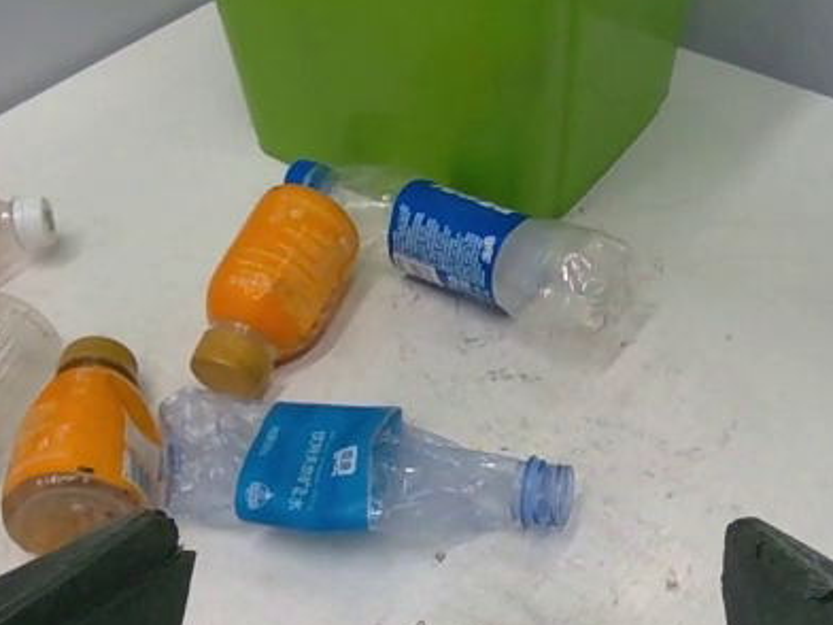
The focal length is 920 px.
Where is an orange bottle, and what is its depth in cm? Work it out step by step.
Pixel: (281, 279)
Opposite edges: (222, 263), (325, 327)
Apparent size = √((325 − 222)² + (327 − 263)²) = 121 px
True size ≈ 6.4 cm
Distance from the camera = focal length × true size ÷ apparent size = 920 × 6.4 ÷ 121 = 48.7 cm
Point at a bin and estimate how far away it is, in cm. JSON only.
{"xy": [455, 32], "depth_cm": 47.5}
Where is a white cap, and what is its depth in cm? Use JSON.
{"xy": [30, 209], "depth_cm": 54.8}
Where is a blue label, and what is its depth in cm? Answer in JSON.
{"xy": [307, 470], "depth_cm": 42.7}
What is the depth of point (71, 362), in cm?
46.6
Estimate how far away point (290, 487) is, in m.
0.42
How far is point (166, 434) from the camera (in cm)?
44.2
